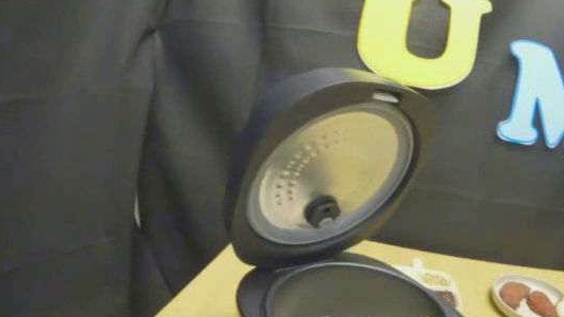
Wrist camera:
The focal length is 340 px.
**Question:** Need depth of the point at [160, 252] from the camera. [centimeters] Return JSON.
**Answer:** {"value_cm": 106.7}

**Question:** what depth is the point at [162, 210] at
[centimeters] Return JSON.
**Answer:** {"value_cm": 102.3}

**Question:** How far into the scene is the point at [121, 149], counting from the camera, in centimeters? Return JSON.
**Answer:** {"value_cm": 85.2}

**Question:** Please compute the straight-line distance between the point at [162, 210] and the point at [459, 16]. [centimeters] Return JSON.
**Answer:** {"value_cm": 108.5}

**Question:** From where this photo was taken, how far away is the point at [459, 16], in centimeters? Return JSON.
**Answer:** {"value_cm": 73.2}

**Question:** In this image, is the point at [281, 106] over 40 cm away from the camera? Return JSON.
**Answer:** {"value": false}

